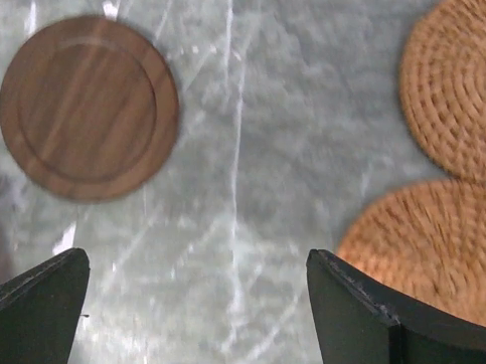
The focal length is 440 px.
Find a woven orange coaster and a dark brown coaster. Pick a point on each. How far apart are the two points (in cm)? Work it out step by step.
Woven orange coaster: at (446, 242), depth ≈ 21.0 cm
Dark brown coaster: at (88, 110), depth ≈ 21.4 cm
Difference in the image plane ≈ 18.6 cm
Depth difference = 21.4 - 21.0 = 0.4 cm
Distance = √(difference in the image plane² + depth difference²) = √(18.6² + 0.4²) = 18.6 cm
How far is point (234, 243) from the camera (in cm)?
22.2
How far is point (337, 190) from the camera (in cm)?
21.6
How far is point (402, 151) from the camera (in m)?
0.21
